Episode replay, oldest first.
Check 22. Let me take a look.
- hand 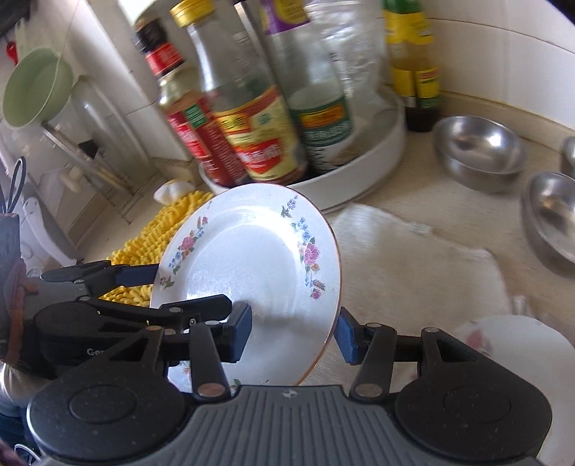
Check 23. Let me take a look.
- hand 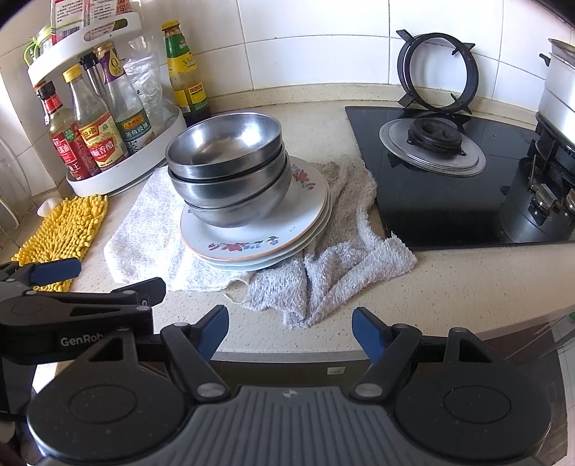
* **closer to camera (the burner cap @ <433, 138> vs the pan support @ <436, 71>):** the burner cap
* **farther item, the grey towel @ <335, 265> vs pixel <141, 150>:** pixel <141, 150>
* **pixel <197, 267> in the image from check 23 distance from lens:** 283 millimetres
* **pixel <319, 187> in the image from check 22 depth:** 258 millimetres
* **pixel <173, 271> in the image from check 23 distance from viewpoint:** 285 millimetres
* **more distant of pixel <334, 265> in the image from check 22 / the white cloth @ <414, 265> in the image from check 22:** the white cloth @ <414, 265> in the image from check 22
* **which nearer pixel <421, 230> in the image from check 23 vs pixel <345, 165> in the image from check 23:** pixel <421, 230> in the image from check 23
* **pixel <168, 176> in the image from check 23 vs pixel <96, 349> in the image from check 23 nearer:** pixel <96, 349> in the image from check 23
